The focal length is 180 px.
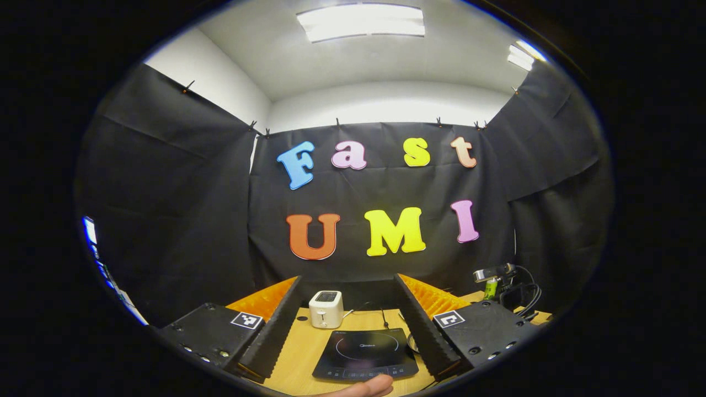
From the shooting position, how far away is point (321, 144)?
1237 millimetres

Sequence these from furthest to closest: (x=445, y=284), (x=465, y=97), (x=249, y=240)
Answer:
(x=465, y=97) → (x=249, y=240) → (x=445, y=284)

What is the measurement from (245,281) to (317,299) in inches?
20.94

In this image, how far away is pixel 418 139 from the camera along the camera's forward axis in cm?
121.6

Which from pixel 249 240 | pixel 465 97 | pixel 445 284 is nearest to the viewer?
pixel 445 284

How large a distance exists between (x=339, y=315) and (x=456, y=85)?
3.94 m

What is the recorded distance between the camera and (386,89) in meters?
2.20

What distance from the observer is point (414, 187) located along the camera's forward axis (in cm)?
108.5

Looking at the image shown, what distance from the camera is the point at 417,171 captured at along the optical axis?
3.666 feet

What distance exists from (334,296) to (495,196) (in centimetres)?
130.2

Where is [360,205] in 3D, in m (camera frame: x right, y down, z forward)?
(0.055, 0.030, 1.070)

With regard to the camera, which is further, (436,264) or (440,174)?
(440,174)

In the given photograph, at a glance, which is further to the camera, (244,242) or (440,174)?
(440,174)

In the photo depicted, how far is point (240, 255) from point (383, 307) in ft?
3.08

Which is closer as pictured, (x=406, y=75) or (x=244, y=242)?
(x=244, y=242)

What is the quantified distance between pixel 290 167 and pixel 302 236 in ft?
1.79

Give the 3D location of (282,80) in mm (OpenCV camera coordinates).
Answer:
(-1123, -2255, 2059)

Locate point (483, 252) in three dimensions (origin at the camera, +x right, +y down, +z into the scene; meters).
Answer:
(0.887, 0.390, 0.894)

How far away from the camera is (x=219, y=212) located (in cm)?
81.1

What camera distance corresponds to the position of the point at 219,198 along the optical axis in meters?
0.83

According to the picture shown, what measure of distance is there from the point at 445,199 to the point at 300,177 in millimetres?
983

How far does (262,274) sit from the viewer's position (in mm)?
923

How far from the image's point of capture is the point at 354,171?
1.15 metres
